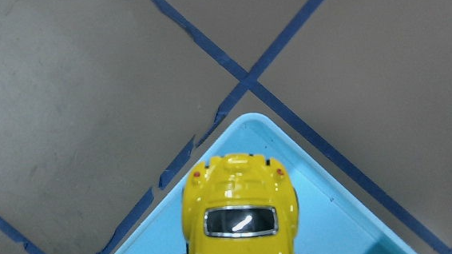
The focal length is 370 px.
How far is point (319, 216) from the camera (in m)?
0.315
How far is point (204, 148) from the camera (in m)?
0.314
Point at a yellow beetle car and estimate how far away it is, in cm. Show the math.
Location: (240, 204)
Endpoints: (188, 244), (292, 244)
Apparent span = 292 - 188 = 104 px
Real span ≈ 4.1 cm
Depth = focal length * real span / apparent span = 370 * 4.1 / 104 = 14.6 cm
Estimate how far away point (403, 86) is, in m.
0.302
